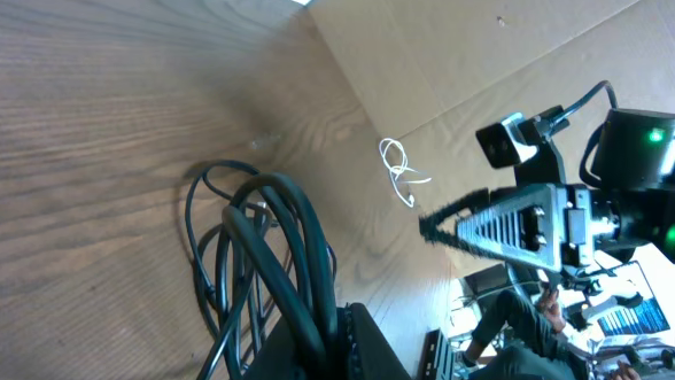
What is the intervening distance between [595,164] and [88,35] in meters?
0.48

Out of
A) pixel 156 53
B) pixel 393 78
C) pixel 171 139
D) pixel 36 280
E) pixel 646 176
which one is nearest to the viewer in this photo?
pixel 36 280

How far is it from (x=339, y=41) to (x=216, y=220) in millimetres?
702

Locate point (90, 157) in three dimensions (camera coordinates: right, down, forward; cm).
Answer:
(-20.3, -2.6, 29.9)

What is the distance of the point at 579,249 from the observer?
27.3 cm

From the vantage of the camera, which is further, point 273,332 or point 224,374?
point 224,374

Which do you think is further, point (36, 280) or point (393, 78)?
point (393, 78)

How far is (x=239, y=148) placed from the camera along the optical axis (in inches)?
18.35

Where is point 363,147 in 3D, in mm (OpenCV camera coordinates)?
(57, -95, 836)

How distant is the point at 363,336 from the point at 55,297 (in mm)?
252

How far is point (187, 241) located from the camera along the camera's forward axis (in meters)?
0.34

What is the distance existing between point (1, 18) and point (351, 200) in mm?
503

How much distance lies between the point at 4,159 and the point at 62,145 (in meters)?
0.04

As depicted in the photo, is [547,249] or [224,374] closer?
[547,249]

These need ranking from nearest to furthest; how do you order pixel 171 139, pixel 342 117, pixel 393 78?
pixel 171 139 → pixel 342 117 → pixel 393 78

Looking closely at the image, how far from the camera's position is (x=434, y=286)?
81.5cm

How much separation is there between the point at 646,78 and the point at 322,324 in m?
0.95

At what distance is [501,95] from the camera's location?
2.783 ft

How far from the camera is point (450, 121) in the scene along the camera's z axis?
899 mm

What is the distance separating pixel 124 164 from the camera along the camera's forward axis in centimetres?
32.1

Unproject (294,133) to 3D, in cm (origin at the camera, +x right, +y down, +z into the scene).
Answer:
(-7.0, -9.1, 60.4)

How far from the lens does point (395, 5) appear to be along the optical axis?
0.87 m

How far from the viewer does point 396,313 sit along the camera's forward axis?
0.61 m
